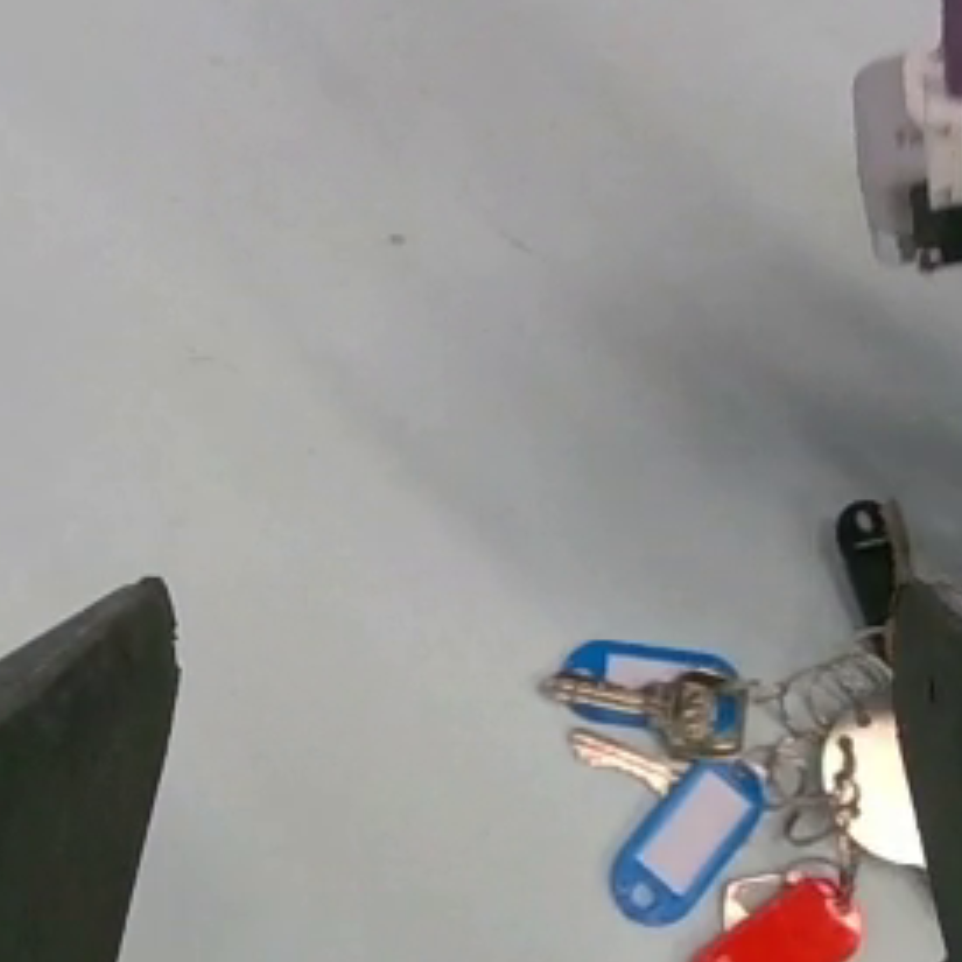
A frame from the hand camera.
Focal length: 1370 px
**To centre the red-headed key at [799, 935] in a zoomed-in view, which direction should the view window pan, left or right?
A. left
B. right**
B

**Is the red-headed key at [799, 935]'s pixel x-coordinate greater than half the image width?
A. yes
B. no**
A

